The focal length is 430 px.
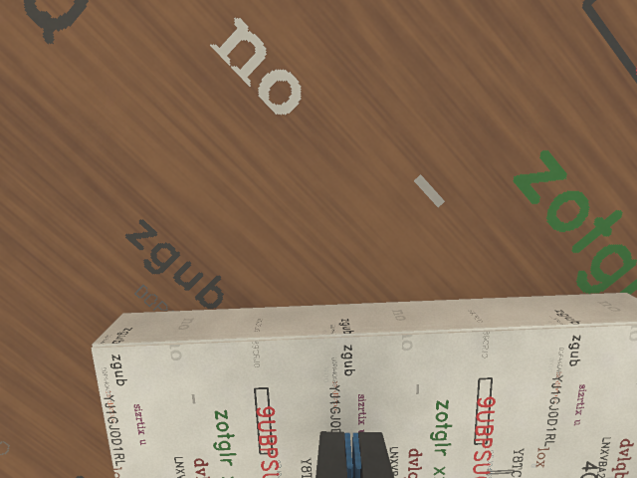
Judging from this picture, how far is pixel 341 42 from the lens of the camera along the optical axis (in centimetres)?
16.1

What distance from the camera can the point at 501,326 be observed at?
16.2 cm

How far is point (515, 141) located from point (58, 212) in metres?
0.186

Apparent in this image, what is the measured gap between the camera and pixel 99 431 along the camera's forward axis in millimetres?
201

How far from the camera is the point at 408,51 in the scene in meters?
0.162

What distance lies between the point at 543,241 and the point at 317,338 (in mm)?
105

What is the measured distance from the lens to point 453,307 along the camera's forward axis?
0.180 metres

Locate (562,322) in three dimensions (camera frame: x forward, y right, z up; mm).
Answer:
(164, 93, -32)

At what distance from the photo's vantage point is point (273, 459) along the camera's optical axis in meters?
0.173

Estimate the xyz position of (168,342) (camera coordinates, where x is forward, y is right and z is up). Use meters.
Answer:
(0.160, -0.056, -0.038)

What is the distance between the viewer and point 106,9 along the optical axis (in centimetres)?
15.6

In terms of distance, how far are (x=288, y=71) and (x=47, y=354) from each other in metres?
0.160

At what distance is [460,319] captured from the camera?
0.169 meters

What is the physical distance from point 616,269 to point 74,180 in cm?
23.0
